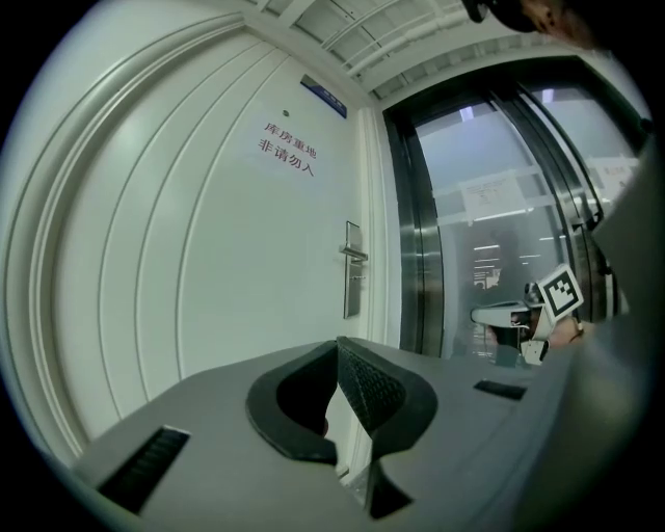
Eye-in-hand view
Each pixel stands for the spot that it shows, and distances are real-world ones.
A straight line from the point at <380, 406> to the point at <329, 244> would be 43.9 centimetres long.
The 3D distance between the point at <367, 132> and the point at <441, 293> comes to 96.9 centimetres.
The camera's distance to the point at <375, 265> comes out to 58.1 centimetres.
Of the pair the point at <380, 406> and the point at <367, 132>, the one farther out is the point at <367, 132>.
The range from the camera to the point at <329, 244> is 47.9 centimetres.
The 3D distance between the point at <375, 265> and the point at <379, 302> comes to 14.2 centimetres.
